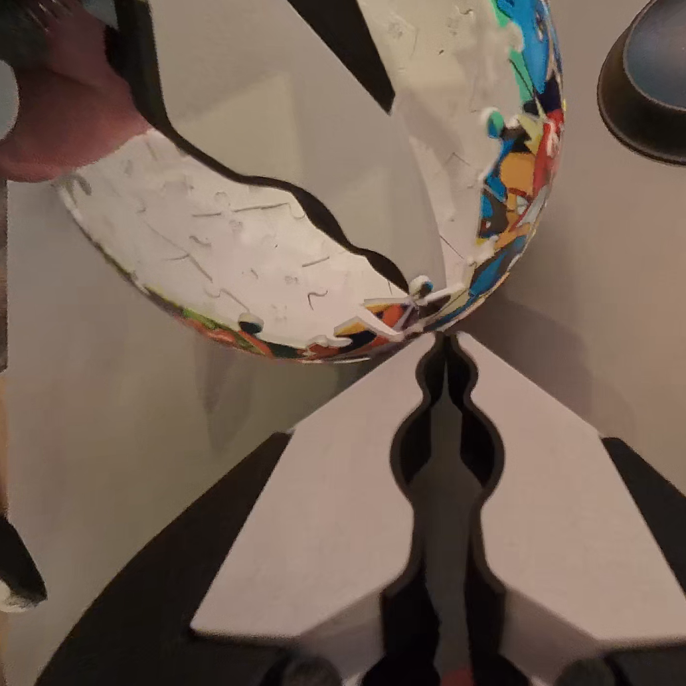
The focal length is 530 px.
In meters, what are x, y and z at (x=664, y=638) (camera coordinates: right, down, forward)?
(0.038, 0.035, 0.054)

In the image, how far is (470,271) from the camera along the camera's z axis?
0.125 m

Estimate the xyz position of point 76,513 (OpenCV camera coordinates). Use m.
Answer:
(-0.107, 0.075, 0.250)

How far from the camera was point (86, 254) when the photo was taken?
1.122ft

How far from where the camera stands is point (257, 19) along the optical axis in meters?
0.089

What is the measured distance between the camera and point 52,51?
0.112 meters

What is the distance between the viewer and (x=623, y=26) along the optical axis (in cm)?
20.8

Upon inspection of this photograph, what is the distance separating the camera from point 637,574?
0.062 meters

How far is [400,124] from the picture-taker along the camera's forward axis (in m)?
0.106

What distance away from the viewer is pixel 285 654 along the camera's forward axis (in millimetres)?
62

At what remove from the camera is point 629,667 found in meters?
0.052
